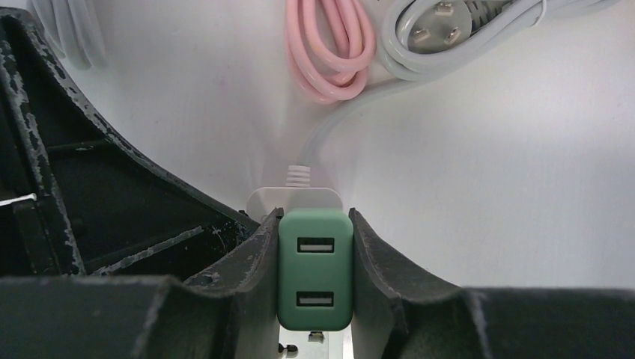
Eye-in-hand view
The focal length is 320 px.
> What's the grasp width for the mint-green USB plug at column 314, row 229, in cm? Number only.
2.5
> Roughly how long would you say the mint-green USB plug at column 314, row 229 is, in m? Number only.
0.040
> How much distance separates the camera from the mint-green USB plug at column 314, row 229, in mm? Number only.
111
